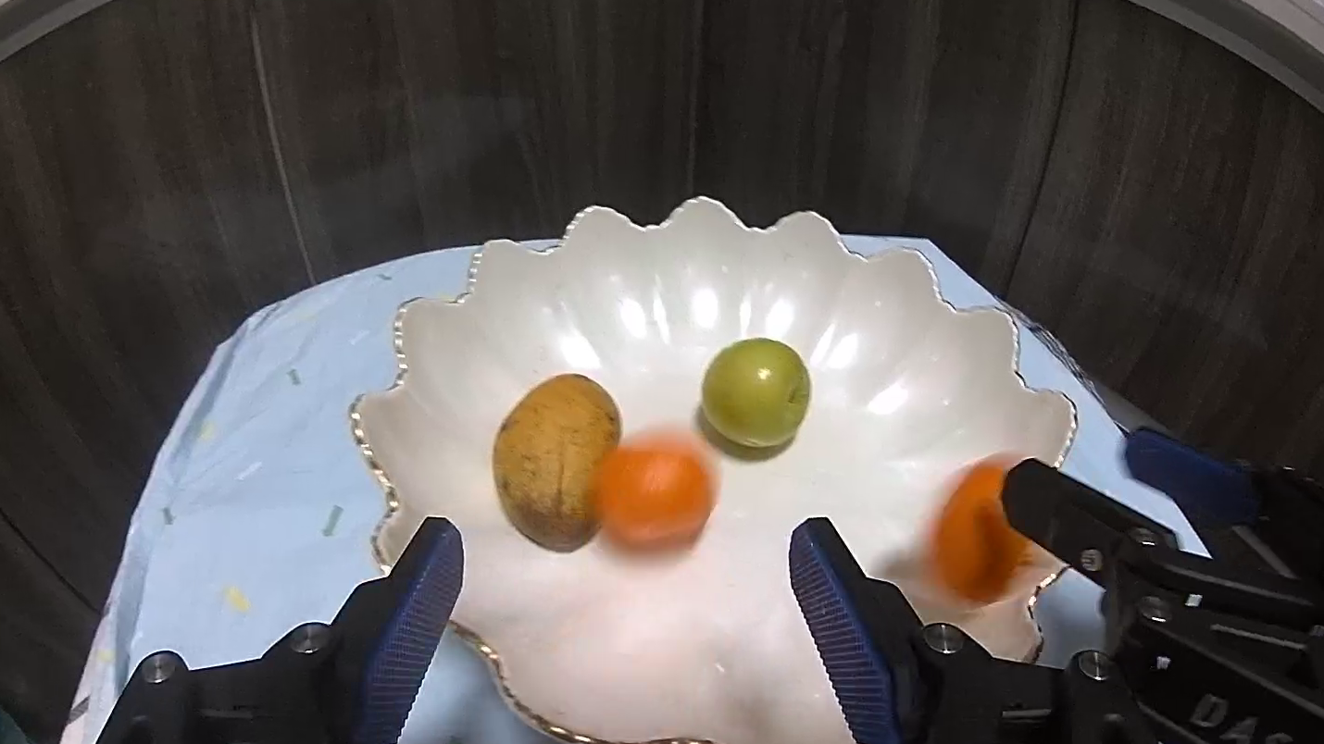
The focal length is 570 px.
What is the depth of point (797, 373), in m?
0.235
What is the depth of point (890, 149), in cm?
44.2
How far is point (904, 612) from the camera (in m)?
0.079
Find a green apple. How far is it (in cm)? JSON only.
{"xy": [758, 390], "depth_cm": 22.9}
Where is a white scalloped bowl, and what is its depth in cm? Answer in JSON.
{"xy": [614, 649], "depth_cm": 18.0}
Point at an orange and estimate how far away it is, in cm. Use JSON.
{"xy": [655, 486], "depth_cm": 19.0}
